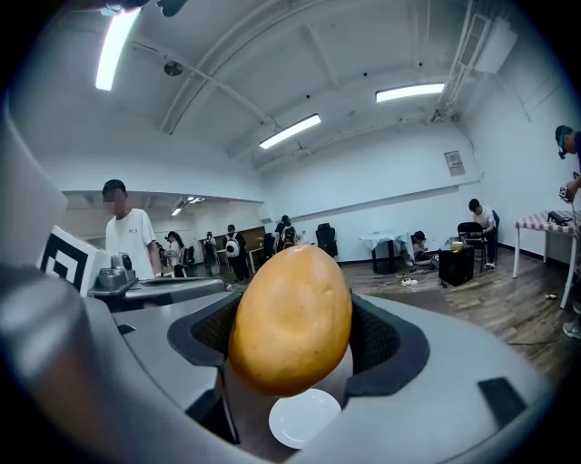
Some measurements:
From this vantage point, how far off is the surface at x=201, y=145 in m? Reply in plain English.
The surface at x=201, y=145 appears at a camera distance of 2.67 m.
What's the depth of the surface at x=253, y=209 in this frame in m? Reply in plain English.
Looking through the camera, the surface at x=253, y=209 is about 5.06 m away.
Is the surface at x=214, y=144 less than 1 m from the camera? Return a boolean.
false
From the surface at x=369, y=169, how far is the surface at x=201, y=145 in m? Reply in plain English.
The surface at x=201, y=145 lies at a distance from the surface at x=369, y=169 of about 4.15 m.
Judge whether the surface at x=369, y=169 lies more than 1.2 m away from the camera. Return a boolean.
true
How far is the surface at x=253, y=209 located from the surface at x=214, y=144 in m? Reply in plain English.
Between the surface at x=253, y=209 and the surface at x=214, y=144, the distance is 2.61 m.
